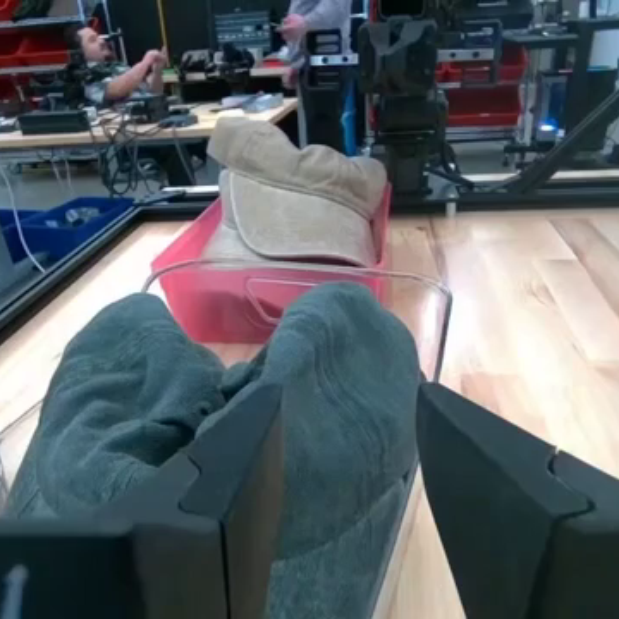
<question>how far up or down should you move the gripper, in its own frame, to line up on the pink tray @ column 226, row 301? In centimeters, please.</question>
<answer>Shift 8.8 cm down.</answer>
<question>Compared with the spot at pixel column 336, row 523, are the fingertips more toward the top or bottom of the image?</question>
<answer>The fingertips are nearer the top of the image than the spot at pixel column 336, row 523.</answer>
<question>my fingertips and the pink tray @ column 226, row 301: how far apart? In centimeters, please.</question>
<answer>Something like 34.9 cm.</answer>
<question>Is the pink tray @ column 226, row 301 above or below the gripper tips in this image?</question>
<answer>The pink tray @ column 226, row 301 appears above the gripper tips in the image.</answer>
